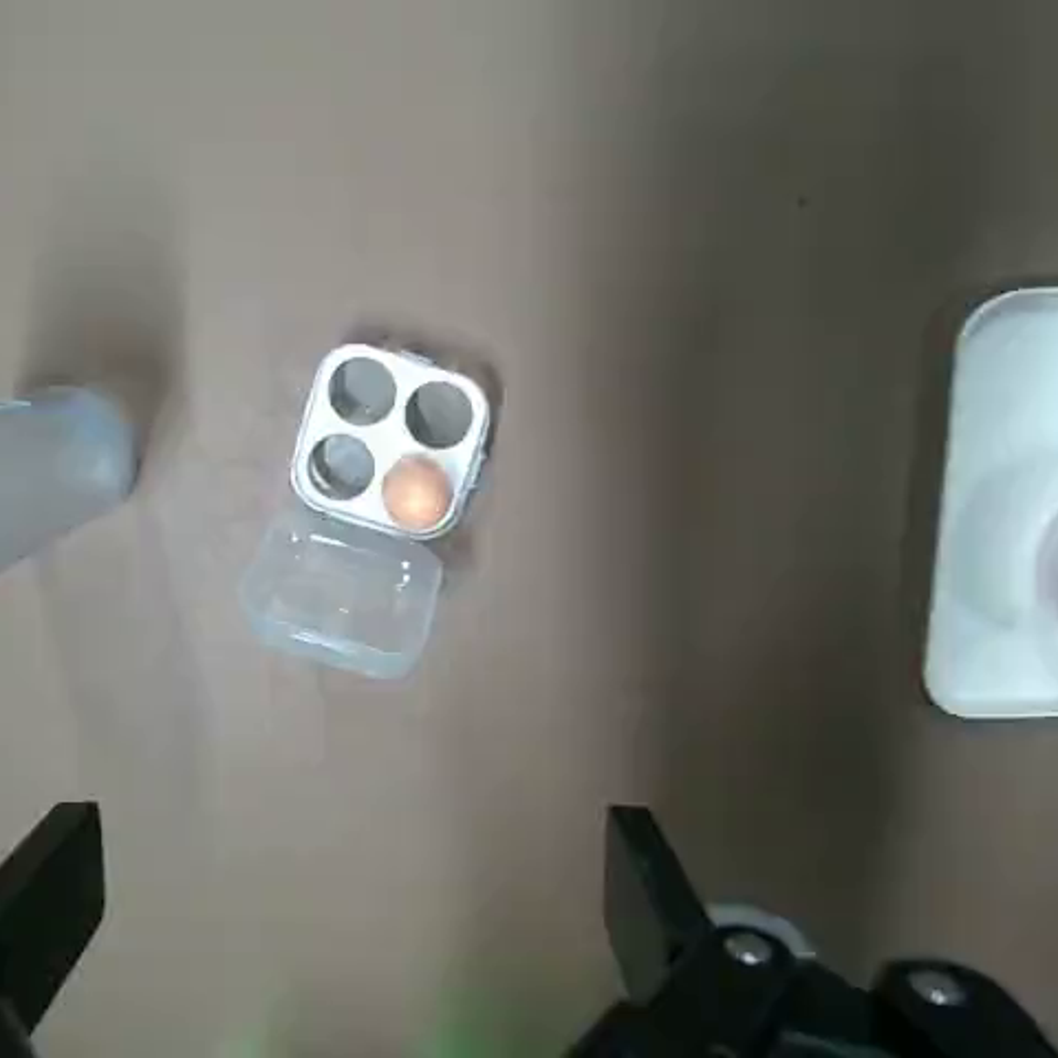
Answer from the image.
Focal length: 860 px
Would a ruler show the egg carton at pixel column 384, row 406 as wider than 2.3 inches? Yep.
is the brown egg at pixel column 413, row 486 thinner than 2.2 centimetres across Nope.
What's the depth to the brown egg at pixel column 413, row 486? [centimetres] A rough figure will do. ~49 centimetres.
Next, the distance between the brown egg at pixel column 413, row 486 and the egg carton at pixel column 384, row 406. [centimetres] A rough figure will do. ~6 centimetres.
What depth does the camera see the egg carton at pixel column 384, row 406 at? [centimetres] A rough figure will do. ~52 centimetres.
